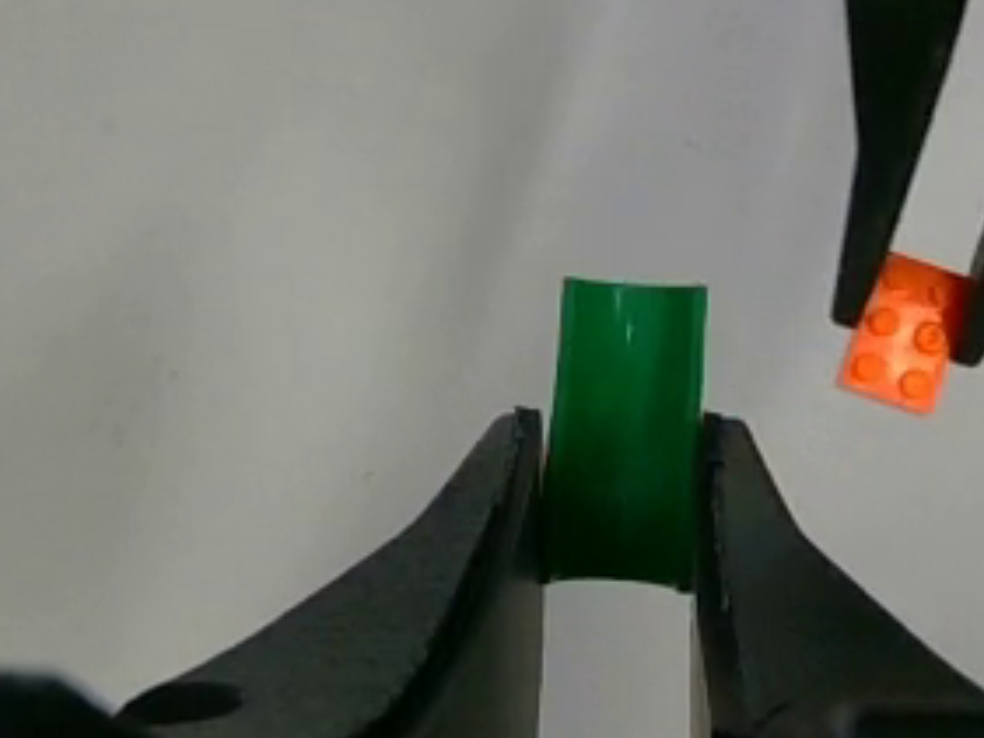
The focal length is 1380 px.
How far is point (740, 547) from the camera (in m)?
0.10
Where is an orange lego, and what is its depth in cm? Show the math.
Pixel: (898, 358)
Opposite edges: (884, 399), (928, 266)
Size in the image = sqrt((928 - 884)^2 + (399 - 266)^2) = 140 px
Real size ≈ 2.3 cm
Distance = focal length * real size / size in the image = 1380 * 2.3 / 140 = 22.7 cm
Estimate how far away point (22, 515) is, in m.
0.34
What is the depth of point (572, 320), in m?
0.15
